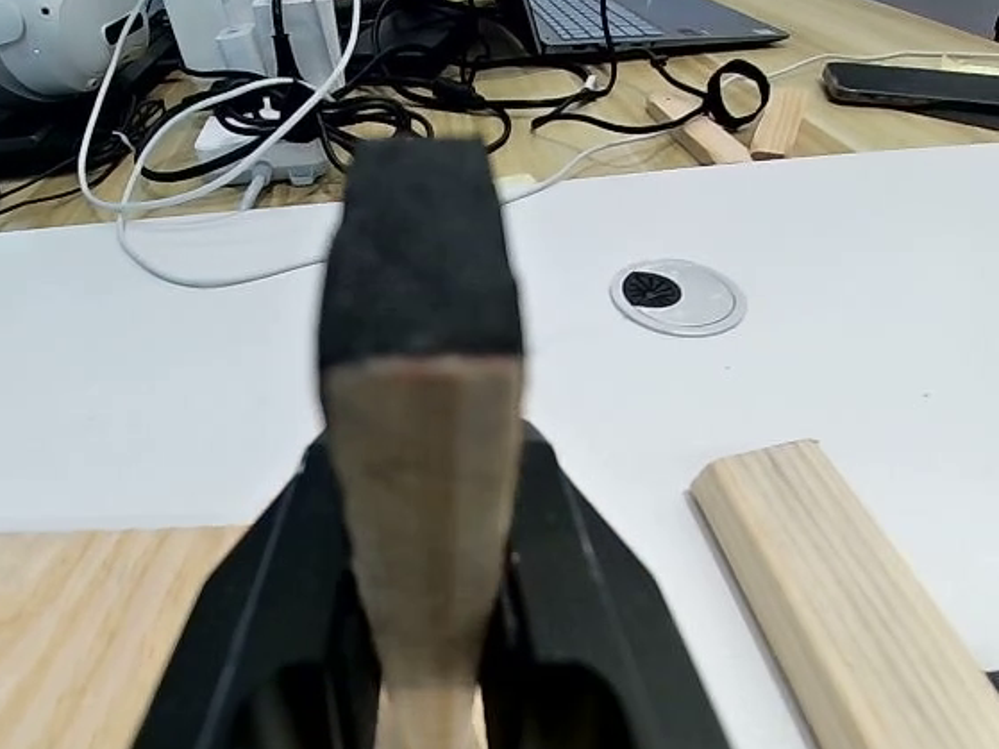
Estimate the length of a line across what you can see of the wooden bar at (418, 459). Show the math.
Actual size ≈ 1.6 cm
Opposite edges: (329, 459), (519, 459)
Size in pixels = 519 − 329 = 190 px
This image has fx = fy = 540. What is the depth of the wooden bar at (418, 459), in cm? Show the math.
Distance from the camera = focal length × actual size / size in pixels = 540 × 1.6 / 190 = 4.5 cm
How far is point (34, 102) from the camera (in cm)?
42.4
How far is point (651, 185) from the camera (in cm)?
32.7
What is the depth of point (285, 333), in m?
0.25
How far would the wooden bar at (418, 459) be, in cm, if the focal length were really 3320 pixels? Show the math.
Distance from the camera = focal length × actual size / size in pixels = 3320 × 1.6 / 190 = 28.0 cm
